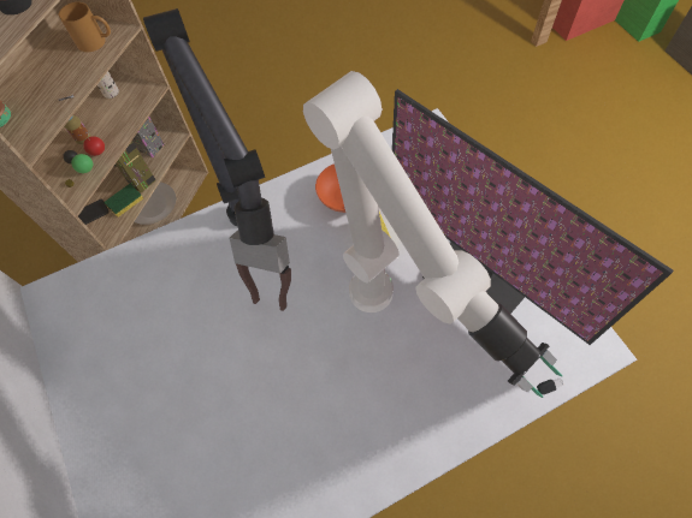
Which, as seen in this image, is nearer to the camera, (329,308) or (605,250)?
(605,250)

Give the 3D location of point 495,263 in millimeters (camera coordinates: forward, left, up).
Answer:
(1144, -321, -10)

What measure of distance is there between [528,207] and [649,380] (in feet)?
3.996

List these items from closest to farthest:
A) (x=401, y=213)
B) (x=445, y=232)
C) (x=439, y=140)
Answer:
1. (x=401, y=213)
2. (x=439, y=140)
3. (x=445, y=232)

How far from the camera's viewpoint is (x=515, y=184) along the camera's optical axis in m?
0.913

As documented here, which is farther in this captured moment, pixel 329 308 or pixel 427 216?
pixel 329 308

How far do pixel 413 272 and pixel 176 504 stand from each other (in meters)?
0.711

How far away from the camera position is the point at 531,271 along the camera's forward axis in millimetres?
1062

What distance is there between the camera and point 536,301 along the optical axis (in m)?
1.127

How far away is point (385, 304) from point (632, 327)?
1.134 m

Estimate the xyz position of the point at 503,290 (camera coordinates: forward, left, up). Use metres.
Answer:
(1.248, -0.370, -0.073)

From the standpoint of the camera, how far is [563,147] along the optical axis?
7.382 feet

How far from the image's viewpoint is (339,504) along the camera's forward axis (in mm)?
1064

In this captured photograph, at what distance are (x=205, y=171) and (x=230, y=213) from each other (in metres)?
0.983

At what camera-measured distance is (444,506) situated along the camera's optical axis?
1640mm

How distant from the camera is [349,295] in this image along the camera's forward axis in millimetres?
1265

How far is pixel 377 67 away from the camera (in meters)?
2.507
